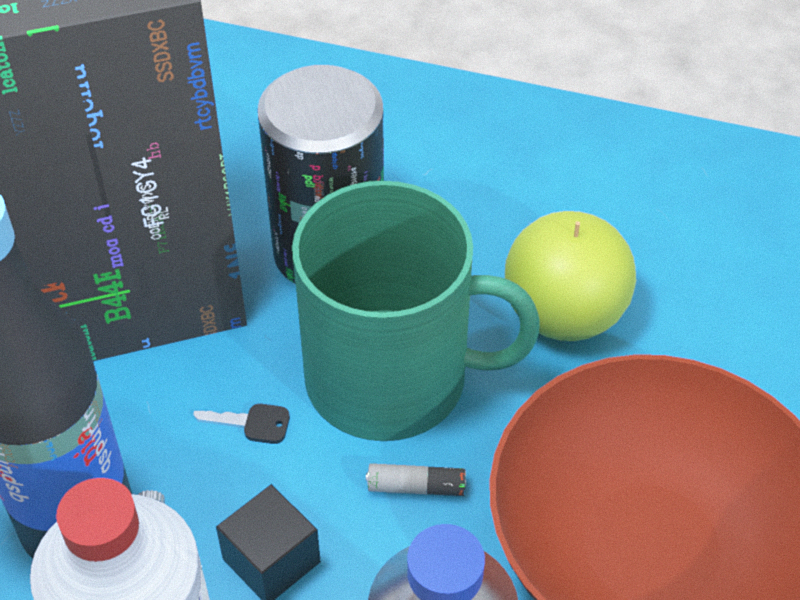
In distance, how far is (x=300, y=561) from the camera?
66.0cm

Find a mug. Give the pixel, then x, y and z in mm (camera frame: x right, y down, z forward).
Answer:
[392,271], at (-4, -16, 747)

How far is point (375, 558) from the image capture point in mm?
681

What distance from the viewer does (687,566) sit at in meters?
0.673

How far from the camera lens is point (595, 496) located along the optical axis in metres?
0.698

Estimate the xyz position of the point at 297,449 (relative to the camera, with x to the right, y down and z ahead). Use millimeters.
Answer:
(-54, 79, 721)

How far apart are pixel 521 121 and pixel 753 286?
0.615ft

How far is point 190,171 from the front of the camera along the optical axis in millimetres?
667

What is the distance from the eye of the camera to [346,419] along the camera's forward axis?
716 mm

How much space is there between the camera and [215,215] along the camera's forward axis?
2.281 feet

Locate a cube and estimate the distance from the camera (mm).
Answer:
(269, 544), 646 mm

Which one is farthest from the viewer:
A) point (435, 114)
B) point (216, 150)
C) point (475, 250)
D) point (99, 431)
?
point (435, 114)

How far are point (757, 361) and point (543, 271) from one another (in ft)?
0.450

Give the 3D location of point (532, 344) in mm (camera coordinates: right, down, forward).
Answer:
(68, 23, 701)

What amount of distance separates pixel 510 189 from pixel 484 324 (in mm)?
107

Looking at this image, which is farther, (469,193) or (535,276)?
(469,193)

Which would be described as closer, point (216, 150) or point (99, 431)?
point (99, 431)

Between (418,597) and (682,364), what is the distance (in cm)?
23.0

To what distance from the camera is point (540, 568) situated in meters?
0.658
